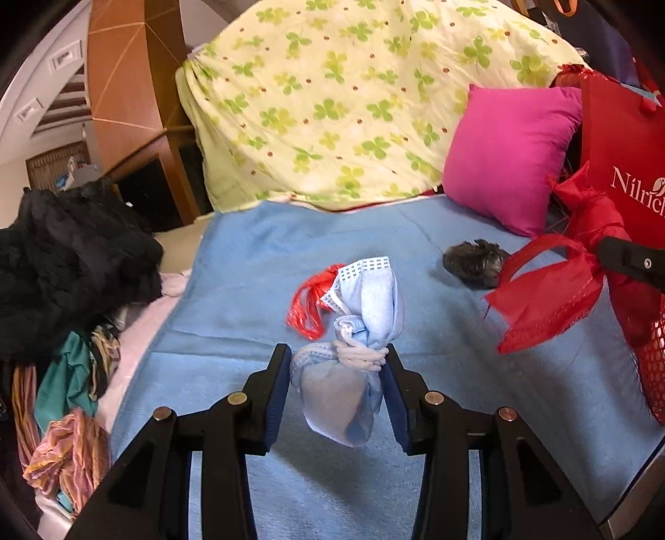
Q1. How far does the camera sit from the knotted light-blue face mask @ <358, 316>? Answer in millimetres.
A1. 104

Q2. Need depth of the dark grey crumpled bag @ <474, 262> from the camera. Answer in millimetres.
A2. 286

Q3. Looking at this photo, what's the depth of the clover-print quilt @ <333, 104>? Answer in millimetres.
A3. 769

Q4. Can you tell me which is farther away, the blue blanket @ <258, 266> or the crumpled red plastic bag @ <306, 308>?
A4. blue blanket

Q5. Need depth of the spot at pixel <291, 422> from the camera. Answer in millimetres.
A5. 223

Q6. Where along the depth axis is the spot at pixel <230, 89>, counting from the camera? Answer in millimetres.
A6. 715

